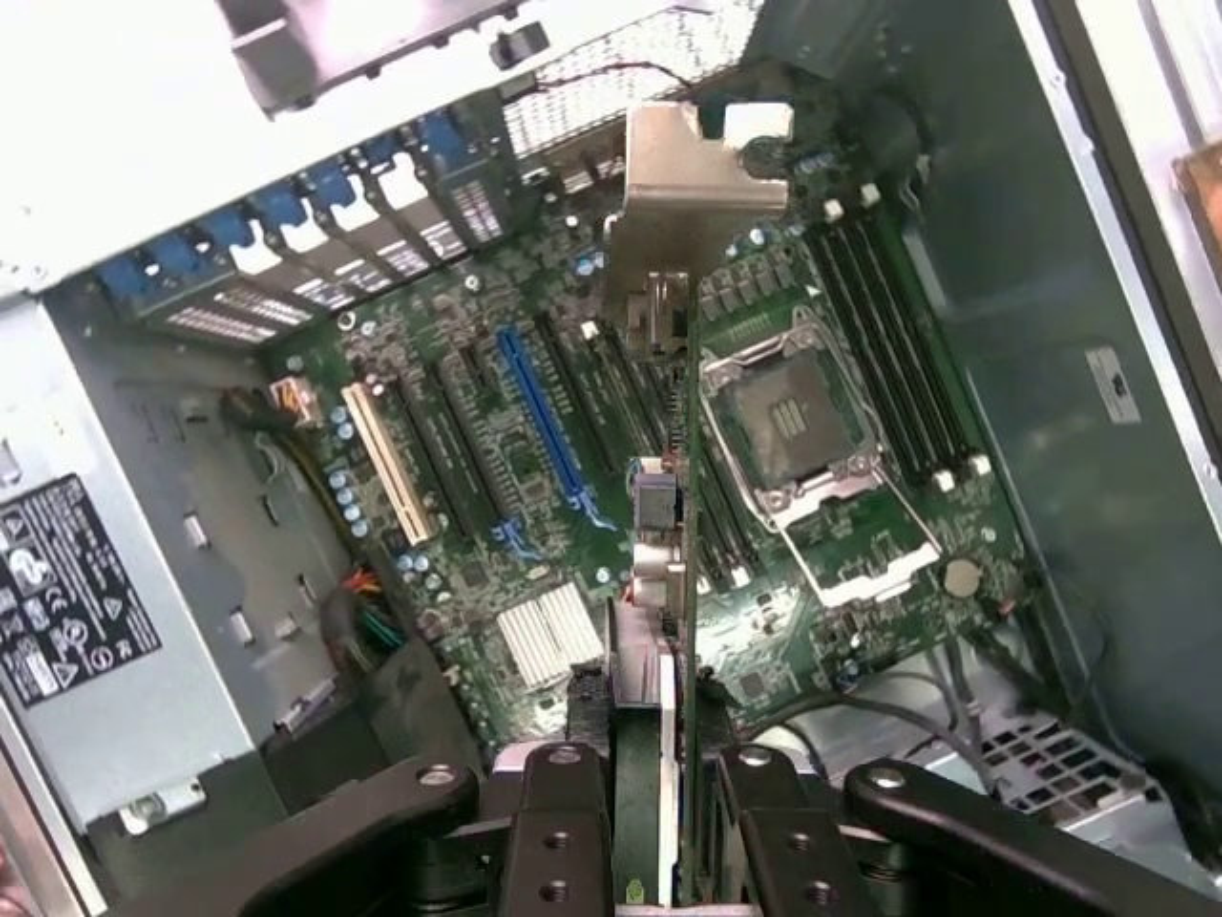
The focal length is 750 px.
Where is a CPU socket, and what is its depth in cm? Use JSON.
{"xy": [787, 411], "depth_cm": 38.9}
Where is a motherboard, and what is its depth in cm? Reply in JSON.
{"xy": [482, 419], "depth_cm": 38.7}
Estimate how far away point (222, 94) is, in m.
0.394
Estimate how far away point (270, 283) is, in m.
0.304
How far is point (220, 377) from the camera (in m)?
0.337
